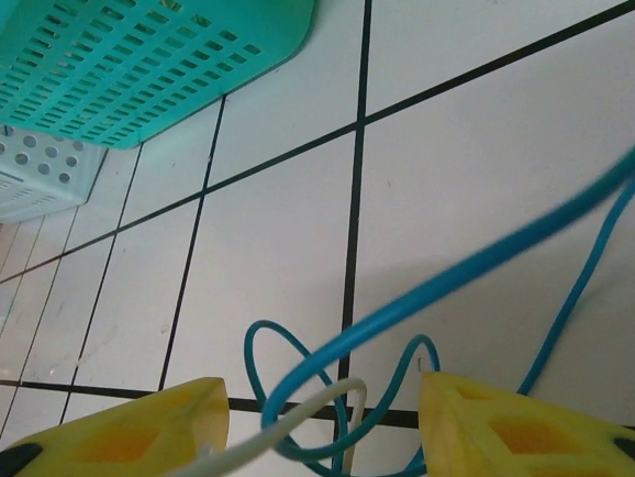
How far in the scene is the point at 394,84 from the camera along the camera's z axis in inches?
6.14

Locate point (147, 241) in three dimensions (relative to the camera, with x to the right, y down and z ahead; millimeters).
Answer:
(-98, 2, 248)

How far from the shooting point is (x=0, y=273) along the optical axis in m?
0.480

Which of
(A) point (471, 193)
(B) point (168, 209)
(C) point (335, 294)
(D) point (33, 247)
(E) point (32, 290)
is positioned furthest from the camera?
(D) point (33, 247)

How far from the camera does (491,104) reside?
0.411ft

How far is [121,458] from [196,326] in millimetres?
116

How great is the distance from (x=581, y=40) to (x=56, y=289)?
35.7 centimetres

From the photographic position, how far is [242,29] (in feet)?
0.605

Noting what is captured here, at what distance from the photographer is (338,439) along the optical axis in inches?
4.27

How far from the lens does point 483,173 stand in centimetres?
11.9

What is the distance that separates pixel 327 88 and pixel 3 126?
0.847 feet

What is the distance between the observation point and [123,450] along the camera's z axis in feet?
0.232

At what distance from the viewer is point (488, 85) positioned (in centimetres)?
12.8

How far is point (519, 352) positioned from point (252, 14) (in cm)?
16.1

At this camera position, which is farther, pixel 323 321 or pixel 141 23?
pixel 141 23

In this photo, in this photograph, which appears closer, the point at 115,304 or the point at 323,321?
the point at 323,321

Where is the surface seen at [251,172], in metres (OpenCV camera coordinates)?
(-0.031, -0.031, 0.200)

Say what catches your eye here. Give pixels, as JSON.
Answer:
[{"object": "looped blue cable", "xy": [490, 259]}, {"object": "whitish wire", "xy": [291, 417]}]
